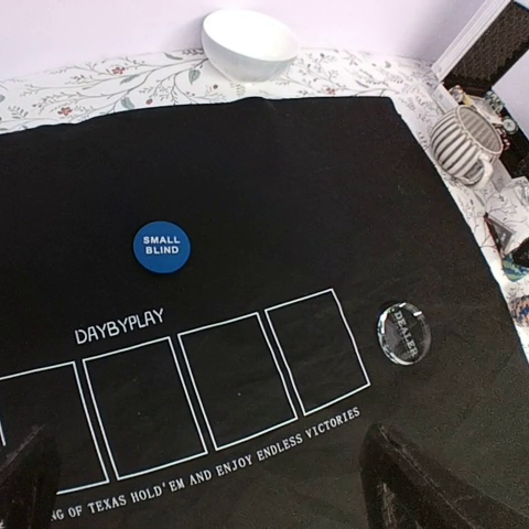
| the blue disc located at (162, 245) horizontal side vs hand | left |
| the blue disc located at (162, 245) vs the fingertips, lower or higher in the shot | higher |
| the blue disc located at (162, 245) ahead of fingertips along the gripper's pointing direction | 9 inches |
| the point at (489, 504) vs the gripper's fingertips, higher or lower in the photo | lower |
